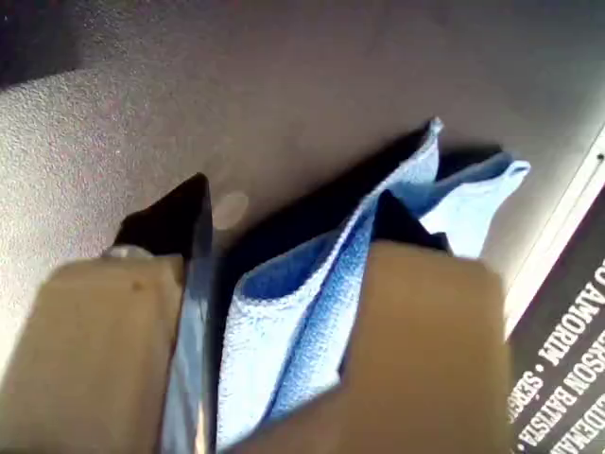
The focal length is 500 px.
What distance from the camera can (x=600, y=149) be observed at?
1.478 ft

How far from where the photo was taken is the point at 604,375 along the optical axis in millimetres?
636
